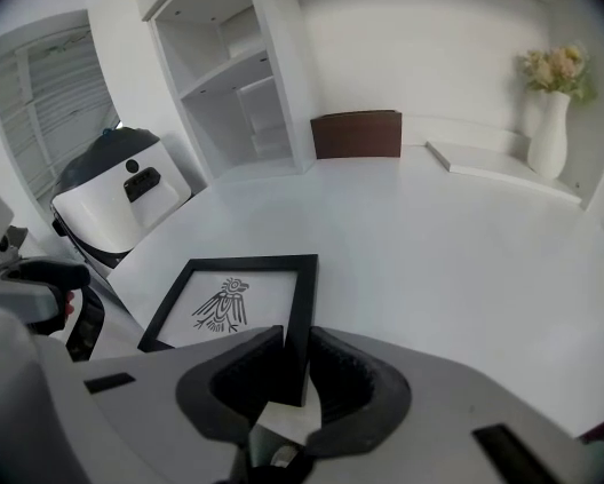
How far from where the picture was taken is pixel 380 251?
0.165 m

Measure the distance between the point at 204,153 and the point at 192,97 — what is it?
15.2cm

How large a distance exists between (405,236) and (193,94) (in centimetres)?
53.0

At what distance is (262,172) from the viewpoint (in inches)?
15.86

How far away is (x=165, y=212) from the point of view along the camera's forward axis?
59.6cm

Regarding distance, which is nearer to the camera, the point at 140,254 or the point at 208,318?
the point at 208,318

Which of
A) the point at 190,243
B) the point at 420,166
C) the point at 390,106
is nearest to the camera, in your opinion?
the point at 190,243

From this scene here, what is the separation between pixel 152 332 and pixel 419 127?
2.142ft

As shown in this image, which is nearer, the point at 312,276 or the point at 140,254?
the point at 312,276

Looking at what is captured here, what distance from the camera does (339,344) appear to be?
83mm

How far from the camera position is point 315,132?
14.39 inches

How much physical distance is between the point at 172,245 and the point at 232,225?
12.1cm

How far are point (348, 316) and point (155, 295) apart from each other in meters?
0.233

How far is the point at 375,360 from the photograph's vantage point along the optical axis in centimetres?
6.3

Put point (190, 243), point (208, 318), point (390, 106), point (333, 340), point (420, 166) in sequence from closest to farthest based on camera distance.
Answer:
point (333, 340) < point (208, 318) < point (190, 243) < point (420, 166) < point (390, 106)

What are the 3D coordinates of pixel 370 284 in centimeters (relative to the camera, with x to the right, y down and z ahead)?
(5.9, 3.7, 14.2)

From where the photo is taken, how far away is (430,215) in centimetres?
18.6

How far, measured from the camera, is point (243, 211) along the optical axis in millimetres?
285

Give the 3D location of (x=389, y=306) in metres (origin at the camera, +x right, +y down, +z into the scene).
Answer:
(0.069, 0.050, 0.124)

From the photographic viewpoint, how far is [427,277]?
0.433 ft

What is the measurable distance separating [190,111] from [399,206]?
51.0 cm

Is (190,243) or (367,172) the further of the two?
(367,172)

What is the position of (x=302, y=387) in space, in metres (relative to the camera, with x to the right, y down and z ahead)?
(0.001, 0.095, 0.094)
